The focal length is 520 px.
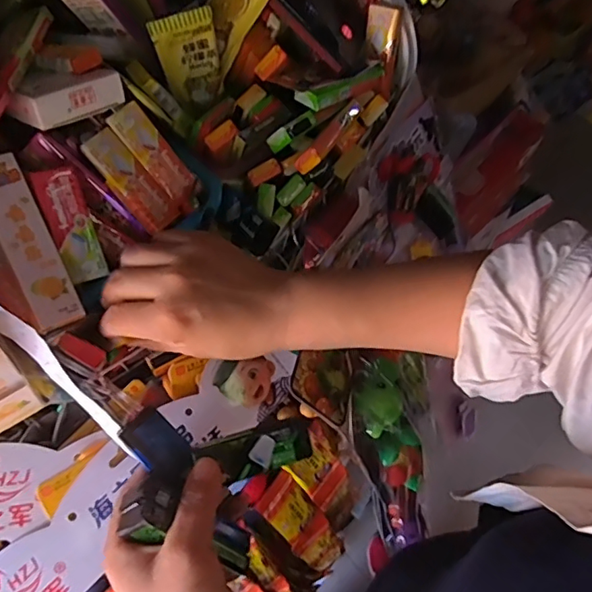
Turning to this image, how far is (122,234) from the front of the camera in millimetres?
401

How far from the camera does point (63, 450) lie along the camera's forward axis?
37.0 centimetres

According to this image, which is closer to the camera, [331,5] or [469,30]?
[331,5]

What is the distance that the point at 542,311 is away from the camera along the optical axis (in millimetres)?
310

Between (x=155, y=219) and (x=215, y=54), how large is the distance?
0.144 metres

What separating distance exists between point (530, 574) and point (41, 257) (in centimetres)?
33.8

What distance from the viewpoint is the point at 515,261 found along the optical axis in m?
0.321

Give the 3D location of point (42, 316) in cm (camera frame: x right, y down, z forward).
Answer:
(-16.8, 1.4, 34.5)

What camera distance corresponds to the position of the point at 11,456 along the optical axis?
352 millimetres

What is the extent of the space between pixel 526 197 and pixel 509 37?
575 millimetres

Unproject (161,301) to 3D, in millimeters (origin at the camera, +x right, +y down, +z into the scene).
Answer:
(-81, 4, 313)

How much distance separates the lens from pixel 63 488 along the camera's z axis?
36.8 cm

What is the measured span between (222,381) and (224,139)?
200 millimetres

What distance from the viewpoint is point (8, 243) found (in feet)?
1.126

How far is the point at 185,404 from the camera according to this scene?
408 millimetres

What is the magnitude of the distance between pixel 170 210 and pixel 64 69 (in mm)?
115

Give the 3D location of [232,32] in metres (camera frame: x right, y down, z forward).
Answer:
(-0.051, -0.212, 0.430)

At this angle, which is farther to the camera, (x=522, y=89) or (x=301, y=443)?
(x=522, y=89)

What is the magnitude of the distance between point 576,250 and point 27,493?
0.397 meters

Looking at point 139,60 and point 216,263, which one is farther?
point 139,60

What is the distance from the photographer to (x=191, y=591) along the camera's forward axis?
264 millimetres

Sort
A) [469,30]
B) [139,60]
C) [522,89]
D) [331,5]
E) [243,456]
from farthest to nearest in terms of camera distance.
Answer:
[522,89]
[469,30]
[331,5]
[139,60]
[243,456]

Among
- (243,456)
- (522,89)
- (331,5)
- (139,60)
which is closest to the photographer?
(243,456)
